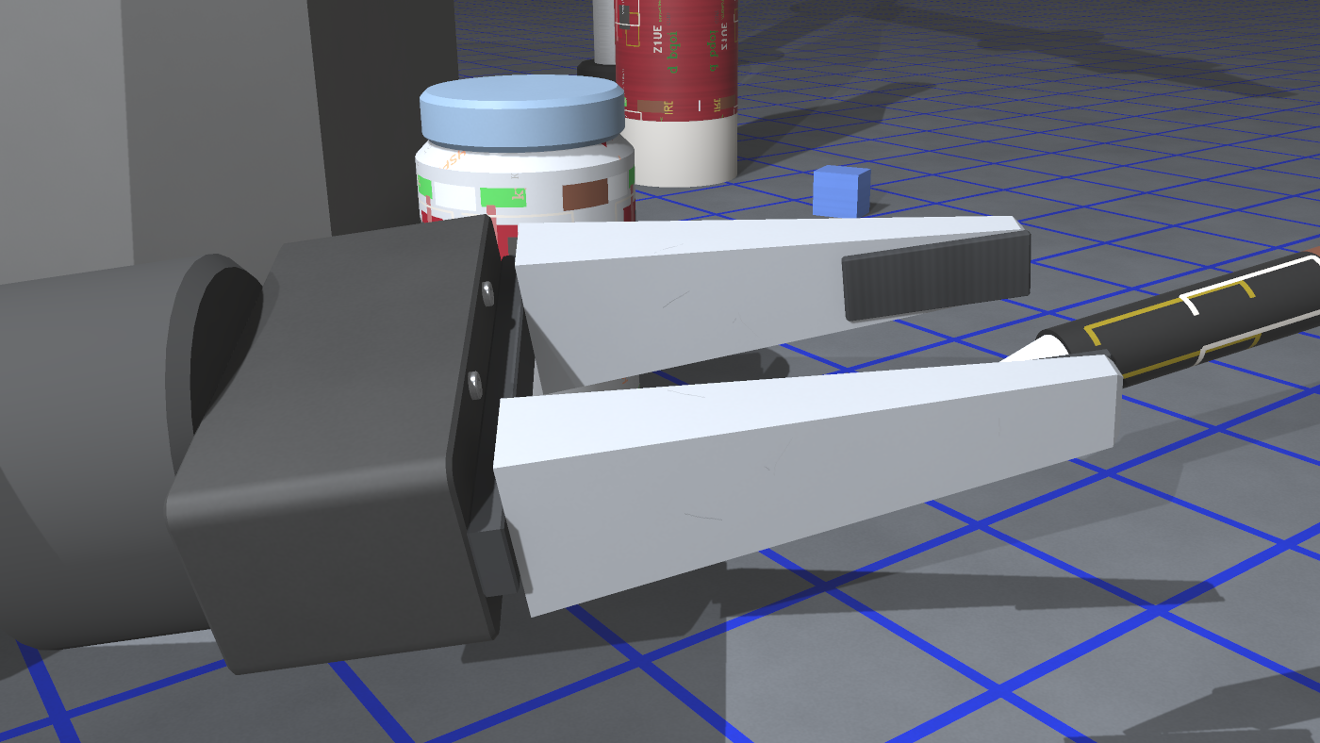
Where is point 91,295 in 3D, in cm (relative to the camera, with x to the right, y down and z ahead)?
(-10.1, -1.4, 22.9)

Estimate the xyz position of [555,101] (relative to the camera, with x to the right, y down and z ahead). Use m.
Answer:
(-0.030, -0.079, 0.373)

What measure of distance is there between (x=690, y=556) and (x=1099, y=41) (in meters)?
1.46

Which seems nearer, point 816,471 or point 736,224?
point 816,471

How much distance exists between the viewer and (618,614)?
0.32m

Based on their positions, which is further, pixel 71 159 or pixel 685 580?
pixel 71 159

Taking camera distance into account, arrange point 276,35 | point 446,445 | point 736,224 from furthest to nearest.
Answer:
point 276,35, point 736,224, point 446,445

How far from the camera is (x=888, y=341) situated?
50.9 centimetres

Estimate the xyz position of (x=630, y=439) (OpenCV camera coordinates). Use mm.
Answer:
(-5, 11, 206)

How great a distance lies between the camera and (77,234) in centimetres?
54.2

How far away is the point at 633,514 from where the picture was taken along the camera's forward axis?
0.21m

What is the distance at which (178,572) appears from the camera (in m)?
0.22

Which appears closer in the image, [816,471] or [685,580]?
[816,471]

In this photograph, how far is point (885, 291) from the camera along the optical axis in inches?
10.45

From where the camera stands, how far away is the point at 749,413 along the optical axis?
0.21 m

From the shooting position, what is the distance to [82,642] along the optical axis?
238 mm

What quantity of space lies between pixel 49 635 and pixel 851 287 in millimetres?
167

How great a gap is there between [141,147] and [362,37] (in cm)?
11.4

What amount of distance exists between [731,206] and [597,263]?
48.5 cm

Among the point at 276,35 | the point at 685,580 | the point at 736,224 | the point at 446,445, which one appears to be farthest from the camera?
the point at 276,35

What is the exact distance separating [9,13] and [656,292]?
1.241 feet

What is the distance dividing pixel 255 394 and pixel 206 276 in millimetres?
27

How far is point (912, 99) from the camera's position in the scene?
1.11 meters
